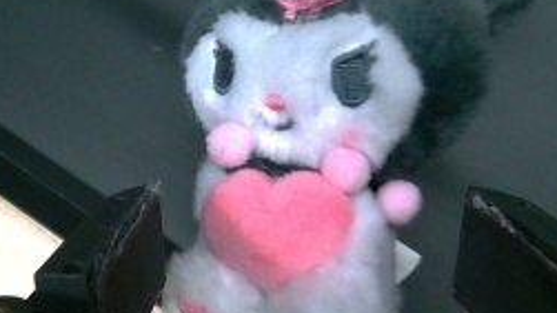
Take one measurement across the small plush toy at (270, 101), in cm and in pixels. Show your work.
True size ~ 6.0 cm
Edges: (185, 66), (423, 164)
Size in the image = sqrt((423 - 185)**2 + (164 - 66)**2) = 257 px
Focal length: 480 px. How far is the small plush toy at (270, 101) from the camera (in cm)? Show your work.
Depth = focal length * true size / size in the image = 480 * 6.0 / 257 = 11.2 cm
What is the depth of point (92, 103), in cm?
15.6
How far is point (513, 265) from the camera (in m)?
0.081
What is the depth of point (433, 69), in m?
0.099
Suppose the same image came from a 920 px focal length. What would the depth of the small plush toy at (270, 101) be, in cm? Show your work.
Depth = focal length * true size / size in the image = 920 * 6.0 / 257 = 21.5 cm
